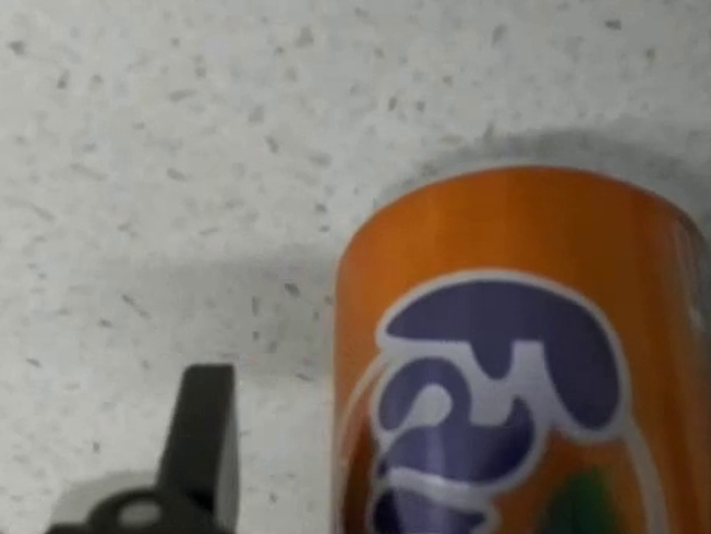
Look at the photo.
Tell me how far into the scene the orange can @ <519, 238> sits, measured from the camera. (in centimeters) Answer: ~15.2 cm
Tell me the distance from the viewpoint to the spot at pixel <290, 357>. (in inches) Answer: ~8.1 in
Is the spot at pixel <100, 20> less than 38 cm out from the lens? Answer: yep
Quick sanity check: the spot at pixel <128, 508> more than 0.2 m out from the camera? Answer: nope
